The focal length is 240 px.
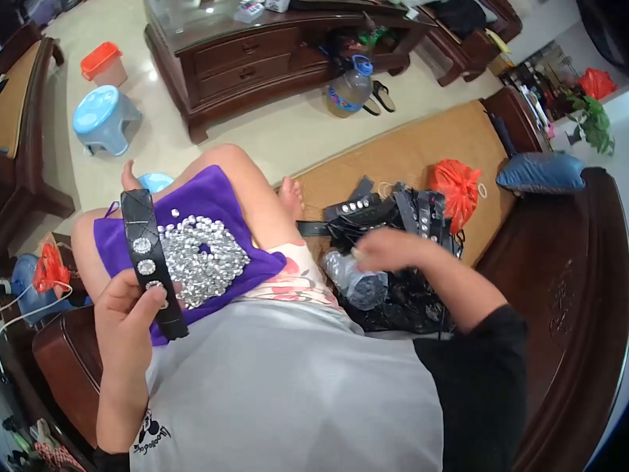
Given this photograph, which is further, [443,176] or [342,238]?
[443,176]

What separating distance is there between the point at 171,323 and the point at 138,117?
112.4cm

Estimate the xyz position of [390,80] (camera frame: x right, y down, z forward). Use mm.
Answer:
(536, -1043, 1326)

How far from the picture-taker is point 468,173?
642 mm

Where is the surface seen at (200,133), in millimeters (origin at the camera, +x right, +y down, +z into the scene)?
(-488, -448, 899)

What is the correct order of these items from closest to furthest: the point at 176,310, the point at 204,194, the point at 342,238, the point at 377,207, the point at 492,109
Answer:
1. the point at 176,310
2. the point at 204,194
3. the point at 342,238
4. the point at 377,207
5. the point at 492,109

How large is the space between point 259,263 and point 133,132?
1.044 meters

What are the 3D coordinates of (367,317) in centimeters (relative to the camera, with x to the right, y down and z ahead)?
(12.3, 18.5, 52.1)

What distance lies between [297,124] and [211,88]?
1.654 feet

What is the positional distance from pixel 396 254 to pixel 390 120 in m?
1.239

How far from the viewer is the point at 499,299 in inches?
10.31

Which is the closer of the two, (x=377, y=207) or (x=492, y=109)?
(x=377, y=207)

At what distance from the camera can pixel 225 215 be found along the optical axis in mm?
361

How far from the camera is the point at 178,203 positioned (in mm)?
334

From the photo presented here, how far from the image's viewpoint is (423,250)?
0.331m

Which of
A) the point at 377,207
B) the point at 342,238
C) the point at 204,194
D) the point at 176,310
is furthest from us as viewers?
the point at 377,207

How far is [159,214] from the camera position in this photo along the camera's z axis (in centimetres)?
32.4

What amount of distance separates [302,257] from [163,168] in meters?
0.887

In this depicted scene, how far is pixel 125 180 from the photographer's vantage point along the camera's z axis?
1.837 ft

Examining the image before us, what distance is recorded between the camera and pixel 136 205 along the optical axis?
0.582ft

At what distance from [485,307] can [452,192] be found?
47.6 cm

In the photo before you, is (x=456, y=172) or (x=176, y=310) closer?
(x=176, y=310)

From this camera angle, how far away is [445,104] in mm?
1578
